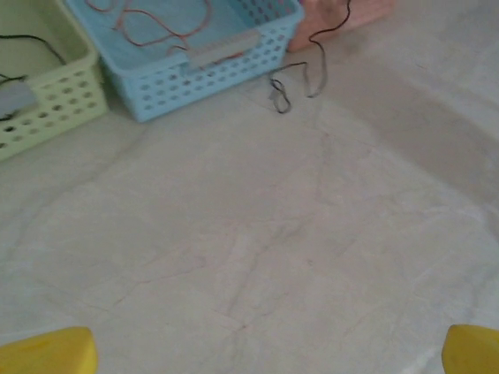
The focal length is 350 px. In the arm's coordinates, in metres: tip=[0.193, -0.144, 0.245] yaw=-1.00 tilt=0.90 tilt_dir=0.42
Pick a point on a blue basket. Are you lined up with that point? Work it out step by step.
Blue basket: at (245, 39)
Where the gripper would land if lowered vertically: (221, 365)
Offset right in the picture ≈ 0.005 m
Offset up in the picture ≈ 0.284 m
Picture right, in the arm's axes = (cos(yaw), sin(yaw)) = (cos(-1.00), sin(-1.00)) = (0.540, -0.841)
Picture up, in the arm's axes = (-sin(yaw), cos(yaw)) = (0.841, 0.540)
Move = offset right * picture right + offset up * picture up = 0.005 * (0.540, -0.841) + 0.284 * (0.841, 0.540) = (0.242, 0.149) m
Goal = tip + move = (0.193, -0.144) + (0.242, 0.149) = (0.435, 0.005) m
Distance to move = sqrt(0.242^2 + 0.149^2) = 0.284 m
Lined up (within 0.02 m)? 0.284 >= 0.02, so no
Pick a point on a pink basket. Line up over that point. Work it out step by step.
Pink basket: at (322, 13)
Where the gripper would land if lowered vertically: (221, 365)
Offset right in the picture ≈ 0.101 m
Offset up in the picture ≈ 0.379 m
Picture right, in the arm's axes = (cos(yaw), sin(yaw)) = (cos(-1.00), sin(-1.00)) = (0.540, -0.841)
Picture up, in the arm's axes = (-sin(yaw), cos(yaw)) = (0.841, 0.540)
Move = offset right * picture right + offset up * picture up = 0.101 * (0.540, -0.841) + 0.379 * (0.841, 0.540) = (0.373, 0.120) m
Goal = tip + move = (0.193, -0.144) + (0.373, 0.120) = (0.566, -0.024) m
Distance to move = sqrt(0.373^2 + 0.120^2) = 0.392 m
Lined up before the move (within 0.02 m)? 0.392 >= 0.02, so no
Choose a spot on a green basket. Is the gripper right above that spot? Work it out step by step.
Green basket: at (68, 90)
Where the gripper would land if lowered vertically: (221, 365)
Offset right in the picture ≈ -0.151 m
Offset up in the picture ≈ 0.226 m
Picture right, in the arm's axes = (cos(yaw), sin(yaw)) = (cos(-1.00), sin(-1.00)) = (0.540, -0.841)
Picture up, in the arm's axes = (-sin(yaw), cos(yaw)) = (0.841, 0.540)
Move = offset right * picture right + offset up * picture up = -0.151 * (0.540, -0.841) + 0.226 * (0.841, 0.540) = (0.109, 0.249) m
Goal = tip + move = (0.193, -0.144) + (0.109, 0.249) = (0.302, 0.105) m
Distance to move = sqrt(0.109^2 + 0.249^2) = 0.272 m
Lined up (within 0.02 m)? 0.272 >= 0.02, so no
